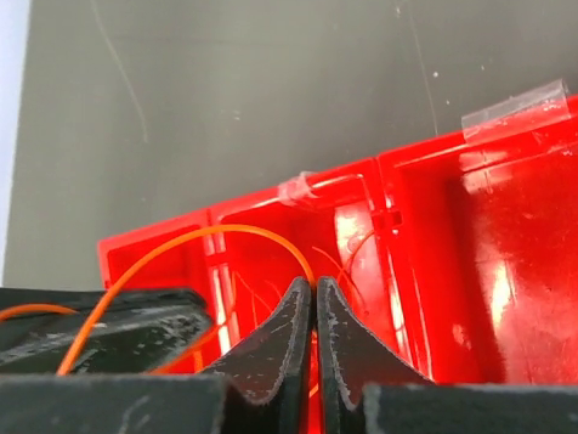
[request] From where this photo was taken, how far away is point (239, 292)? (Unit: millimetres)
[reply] roughly 308 mm
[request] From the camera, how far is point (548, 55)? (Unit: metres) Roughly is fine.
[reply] roughly 0.27 m
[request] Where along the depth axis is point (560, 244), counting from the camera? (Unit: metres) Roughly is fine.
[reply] roughly 0.26 m
